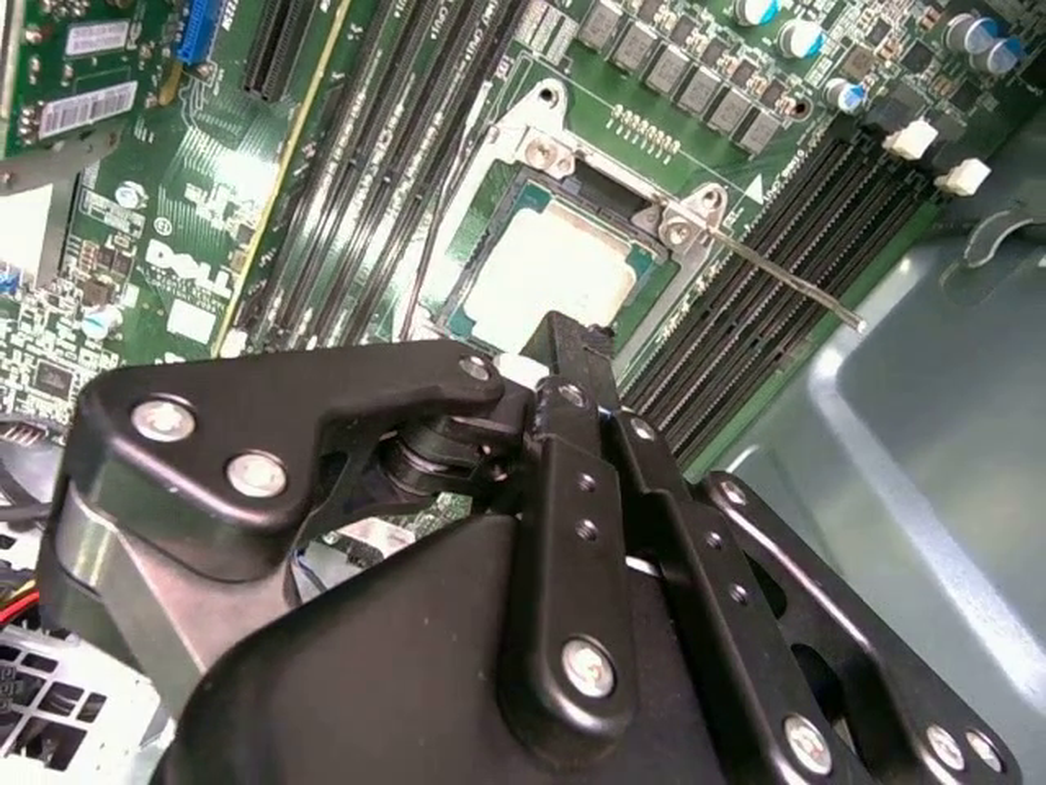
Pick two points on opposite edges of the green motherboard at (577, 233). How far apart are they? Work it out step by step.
Actual size ≈ 25.9 cm
Edges: (66, 233), (920, 233)
Size in the image = 920 − 66 = 854 px
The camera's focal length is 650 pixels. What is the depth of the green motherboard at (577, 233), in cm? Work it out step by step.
Depth = focal length × actual size / size in the image = 650 × 25.9 / 854 = 19.7 cm
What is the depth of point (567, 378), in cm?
13.2
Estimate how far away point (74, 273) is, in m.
0.200
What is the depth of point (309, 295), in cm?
20.2
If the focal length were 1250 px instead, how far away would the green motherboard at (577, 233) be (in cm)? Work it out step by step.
Depth = focal length × actual size / size in the image = 1250 × 25.9 / 854 = 37.9 cm
